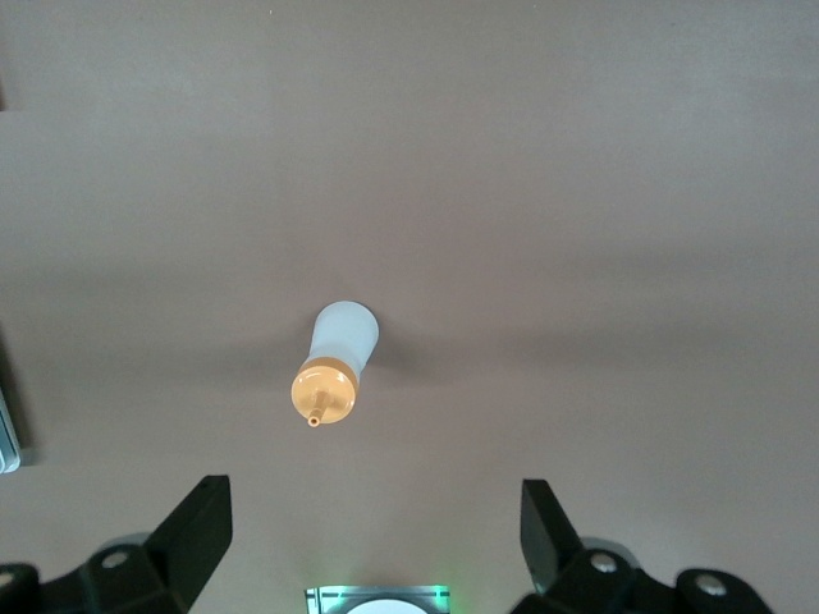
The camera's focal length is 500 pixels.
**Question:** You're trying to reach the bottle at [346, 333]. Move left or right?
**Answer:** left

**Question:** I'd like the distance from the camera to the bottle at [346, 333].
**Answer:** 47.3cm

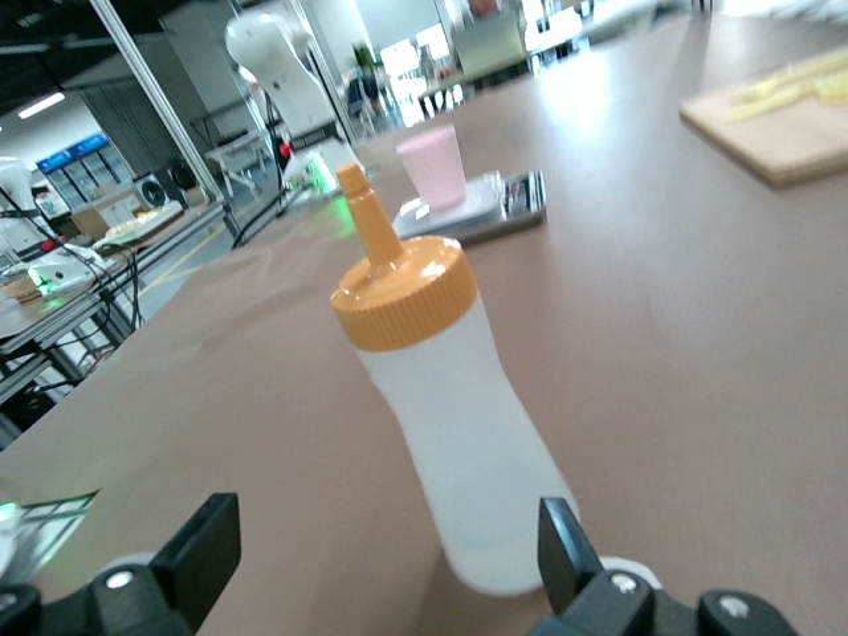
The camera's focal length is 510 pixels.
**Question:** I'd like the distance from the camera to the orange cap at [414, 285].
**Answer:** 17.0cm

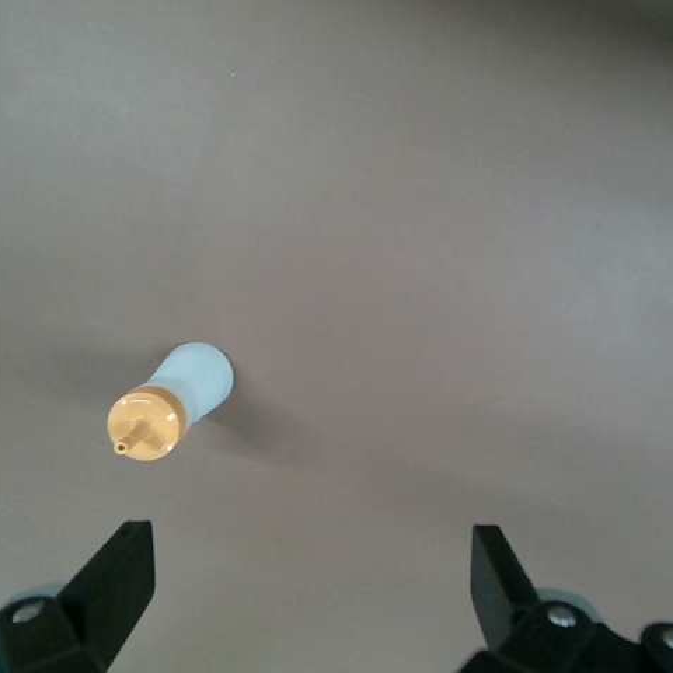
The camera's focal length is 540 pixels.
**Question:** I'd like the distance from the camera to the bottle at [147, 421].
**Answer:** 39.9cm

